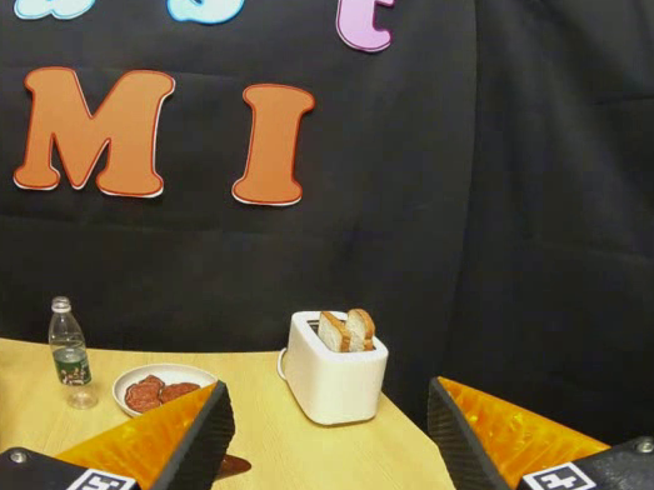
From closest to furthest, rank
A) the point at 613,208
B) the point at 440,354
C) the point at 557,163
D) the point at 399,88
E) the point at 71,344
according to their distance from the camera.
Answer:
the point at 71,344 → the point at 613,208 → the point at 557,163 → the point at 399,88 → the point at 440,354

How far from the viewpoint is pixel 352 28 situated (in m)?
0.889

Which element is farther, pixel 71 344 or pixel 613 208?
pixel 613 208

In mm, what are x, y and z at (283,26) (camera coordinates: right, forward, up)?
(-109, 839, 594)

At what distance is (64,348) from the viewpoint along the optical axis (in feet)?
1.732

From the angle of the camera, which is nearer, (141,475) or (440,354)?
(141,475)

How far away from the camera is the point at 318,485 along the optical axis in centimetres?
46.1

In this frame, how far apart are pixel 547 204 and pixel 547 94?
1.045 ft

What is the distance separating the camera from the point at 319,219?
3.214 feet

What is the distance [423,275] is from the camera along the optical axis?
42.71 inches

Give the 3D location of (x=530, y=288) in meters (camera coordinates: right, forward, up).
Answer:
(0.482, 0.869, -0.126)

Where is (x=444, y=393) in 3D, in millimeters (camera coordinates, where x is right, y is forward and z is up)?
(43, 137, -64)

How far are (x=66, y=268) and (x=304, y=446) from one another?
26.74 inches

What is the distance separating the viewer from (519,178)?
3.002 feet

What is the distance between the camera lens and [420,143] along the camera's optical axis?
1.002m

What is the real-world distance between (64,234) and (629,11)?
1.457 metres

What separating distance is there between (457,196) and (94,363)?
1018mm

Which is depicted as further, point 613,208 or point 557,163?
point 557,163

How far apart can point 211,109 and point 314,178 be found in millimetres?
305

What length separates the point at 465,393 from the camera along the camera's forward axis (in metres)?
0.134

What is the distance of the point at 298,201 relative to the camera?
3.124 feet

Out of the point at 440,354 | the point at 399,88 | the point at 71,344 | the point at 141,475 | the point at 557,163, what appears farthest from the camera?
the point at 440,354

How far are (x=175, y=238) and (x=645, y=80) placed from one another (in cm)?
113.8
